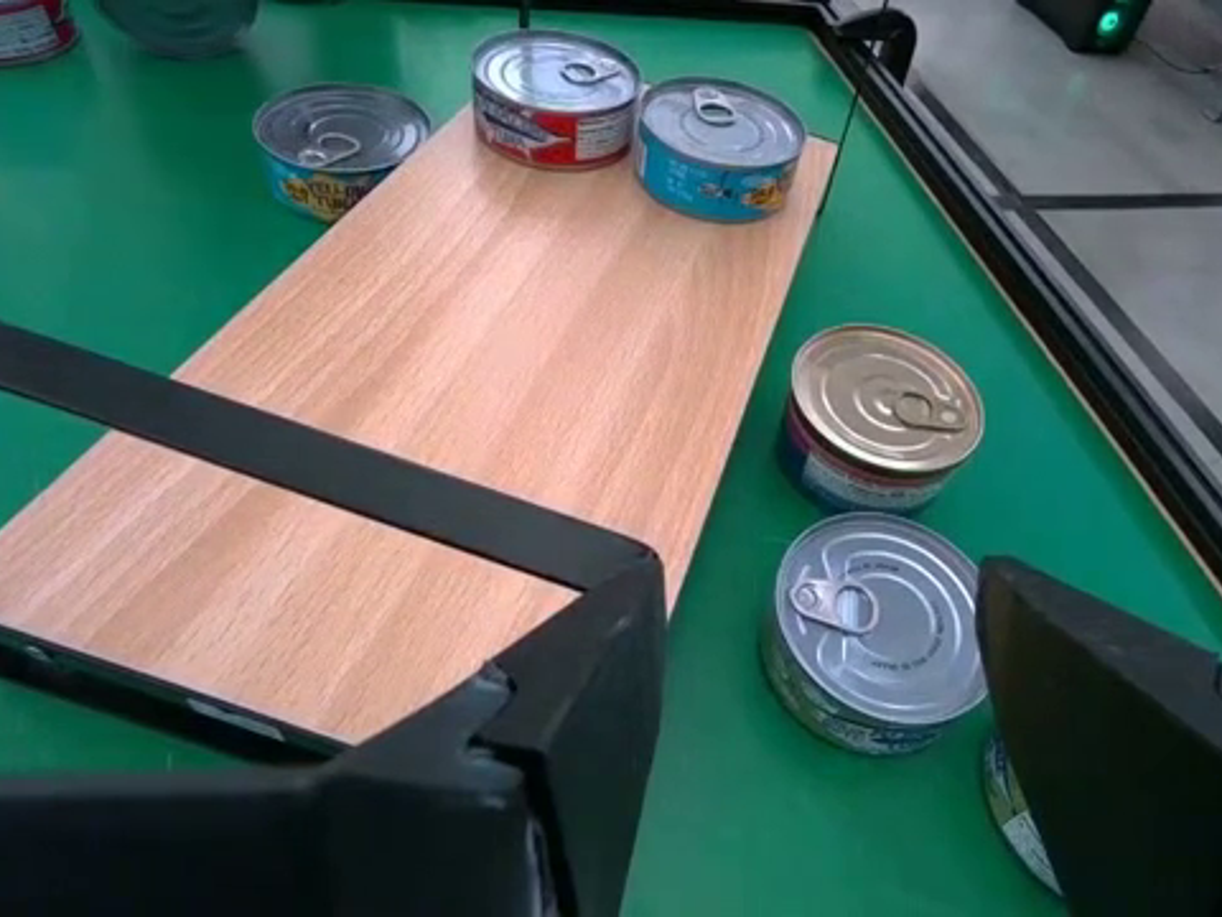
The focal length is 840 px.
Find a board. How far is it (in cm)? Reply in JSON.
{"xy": [434, 408], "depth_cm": 30.3}
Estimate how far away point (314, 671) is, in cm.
23.6
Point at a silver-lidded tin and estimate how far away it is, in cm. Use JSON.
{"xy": [877, 625], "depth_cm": 30.1}
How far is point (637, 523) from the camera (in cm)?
28.9
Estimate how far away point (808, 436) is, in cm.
35.0
